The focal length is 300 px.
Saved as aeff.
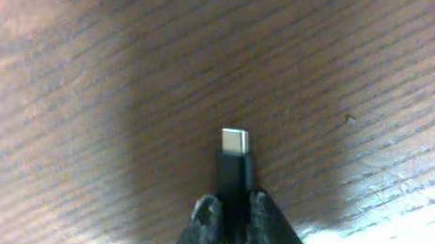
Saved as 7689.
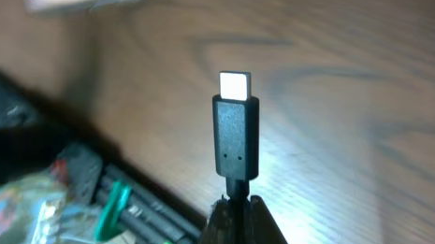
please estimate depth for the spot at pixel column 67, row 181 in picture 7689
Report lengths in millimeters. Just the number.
382

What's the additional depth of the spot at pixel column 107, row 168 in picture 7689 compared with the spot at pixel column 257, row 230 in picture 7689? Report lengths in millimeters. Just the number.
291

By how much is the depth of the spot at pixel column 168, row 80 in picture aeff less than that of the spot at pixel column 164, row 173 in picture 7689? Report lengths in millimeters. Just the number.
252

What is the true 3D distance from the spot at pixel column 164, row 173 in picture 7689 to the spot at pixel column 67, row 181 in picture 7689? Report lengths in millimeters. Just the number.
130

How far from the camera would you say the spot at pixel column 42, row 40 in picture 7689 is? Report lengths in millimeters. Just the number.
434

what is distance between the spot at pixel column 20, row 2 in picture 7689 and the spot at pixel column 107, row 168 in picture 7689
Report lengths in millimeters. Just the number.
299

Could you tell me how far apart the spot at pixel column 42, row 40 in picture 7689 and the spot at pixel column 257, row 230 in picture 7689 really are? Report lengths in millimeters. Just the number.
465

